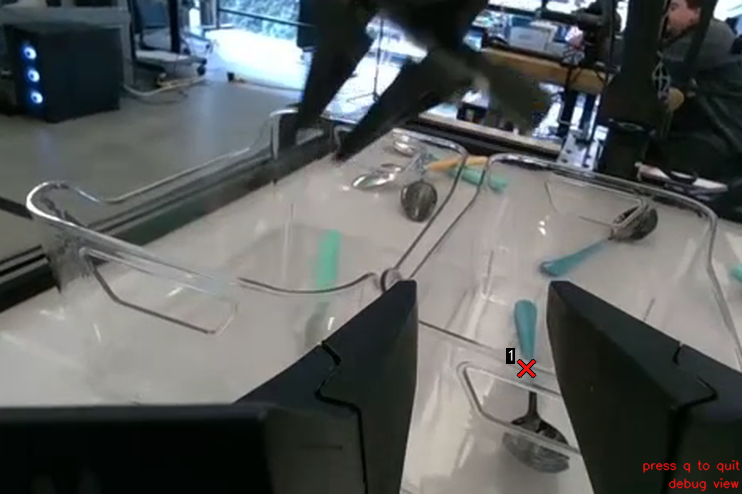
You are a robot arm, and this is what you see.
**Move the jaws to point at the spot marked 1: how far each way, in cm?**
Right 2.2 cm, down 5.9 cm.

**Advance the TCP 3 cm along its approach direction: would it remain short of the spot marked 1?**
Yes.

